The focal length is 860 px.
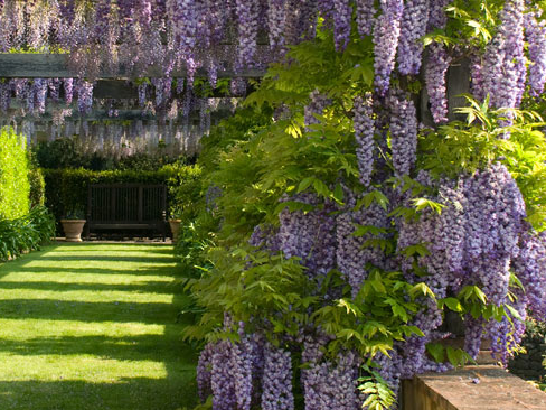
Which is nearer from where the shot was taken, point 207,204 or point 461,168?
point 461,168

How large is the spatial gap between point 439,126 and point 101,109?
9.66 meters

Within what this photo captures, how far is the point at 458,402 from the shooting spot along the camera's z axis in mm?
2962

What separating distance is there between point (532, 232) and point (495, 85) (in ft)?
2.01

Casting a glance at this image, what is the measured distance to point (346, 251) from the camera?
3.60m

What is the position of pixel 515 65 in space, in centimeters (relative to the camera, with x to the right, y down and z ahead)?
(99, -58, 364)

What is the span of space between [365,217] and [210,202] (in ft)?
12.3

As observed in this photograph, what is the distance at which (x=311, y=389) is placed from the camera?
344 cm

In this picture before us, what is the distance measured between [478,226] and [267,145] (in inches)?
41.4

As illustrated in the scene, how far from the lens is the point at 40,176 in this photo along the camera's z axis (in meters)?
21.1

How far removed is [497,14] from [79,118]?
10676 mm

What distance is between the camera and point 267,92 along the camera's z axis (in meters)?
4.36

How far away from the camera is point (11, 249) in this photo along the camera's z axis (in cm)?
1591

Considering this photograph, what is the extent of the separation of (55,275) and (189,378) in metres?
7.33

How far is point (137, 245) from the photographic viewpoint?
20.1m

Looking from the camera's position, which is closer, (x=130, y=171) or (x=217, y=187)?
(x=217, y=187)

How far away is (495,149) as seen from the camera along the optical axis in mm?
3441

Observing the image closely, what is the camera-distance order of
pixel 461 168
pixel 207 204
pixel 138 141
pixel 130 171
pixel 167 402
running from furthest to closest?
pixel 130 171, pixel 138 141, pixel 207 204, pixel 167 402, pixel 461 168

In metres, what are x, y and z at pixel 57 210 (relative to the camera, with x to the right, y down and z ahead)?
(-5.70, 0.14, 22.33)

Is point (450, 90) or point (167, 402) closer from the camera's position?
point (450, 90)

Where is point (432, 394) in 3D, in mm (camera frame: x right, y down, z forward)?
(573, 686, 3215)

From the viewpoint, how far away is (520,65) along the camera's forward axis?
12.0 feet

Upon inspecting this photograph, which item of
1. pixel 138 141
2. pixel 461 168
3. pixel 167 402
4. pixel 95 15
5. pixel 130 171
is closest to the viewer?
pixel 461 168
